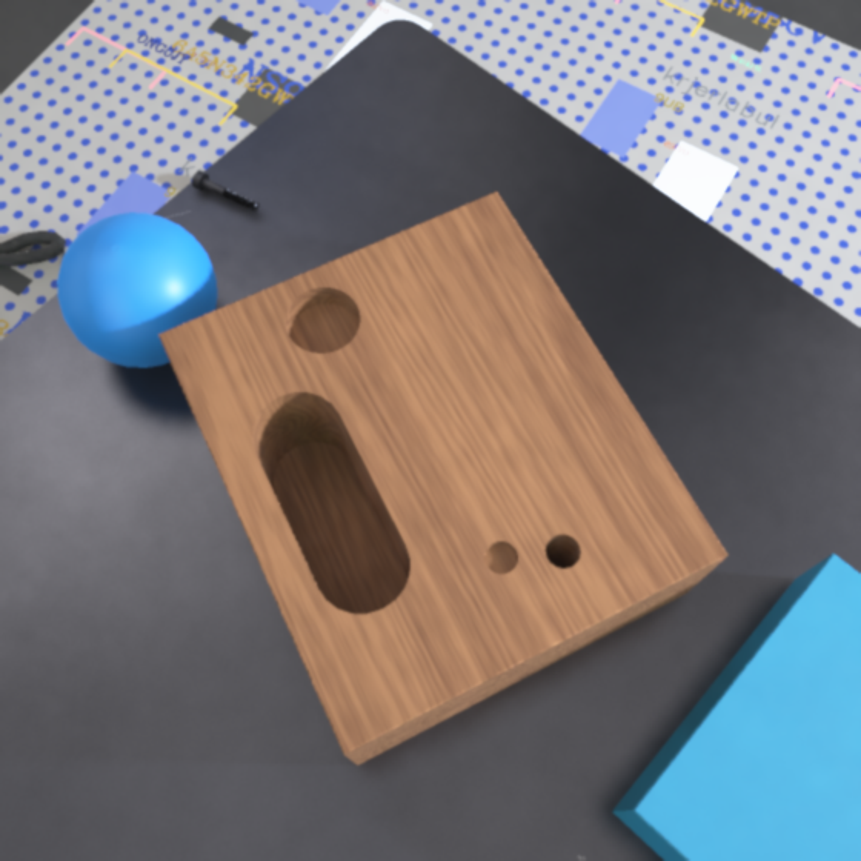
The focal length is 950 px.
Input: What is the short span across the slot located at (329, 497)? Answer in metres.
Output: 0.03
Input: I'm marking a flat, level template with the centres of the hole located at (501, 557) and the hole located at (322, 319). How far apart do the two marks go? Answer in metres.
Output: 0.10
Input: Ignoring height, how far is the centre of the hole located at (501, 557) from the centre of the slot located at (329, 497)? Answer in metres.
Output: 0.06
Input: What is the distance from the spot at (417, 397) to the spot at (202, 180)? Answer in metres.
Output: 0.16
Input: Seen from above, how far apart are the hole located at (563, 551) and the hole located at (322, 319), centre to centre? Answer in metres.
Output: 0.11
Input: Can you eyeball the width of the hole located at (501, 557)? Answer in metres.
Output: 0.01
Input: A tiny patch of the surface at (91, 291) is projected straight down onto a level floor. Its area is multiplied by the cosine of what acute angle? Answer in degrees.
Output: 36
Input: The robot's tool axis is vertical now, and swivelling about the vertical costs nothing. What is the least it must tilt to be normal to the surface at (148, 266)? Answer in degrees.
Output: 25
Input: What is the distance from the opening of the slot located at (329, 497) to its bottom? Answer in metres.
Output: 0.04
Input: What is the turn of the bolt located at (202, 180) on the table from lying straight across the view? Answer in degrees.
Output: 29
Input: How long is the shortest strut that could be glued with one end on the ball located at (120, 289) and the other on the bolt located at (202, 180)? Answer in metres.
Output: 0.04
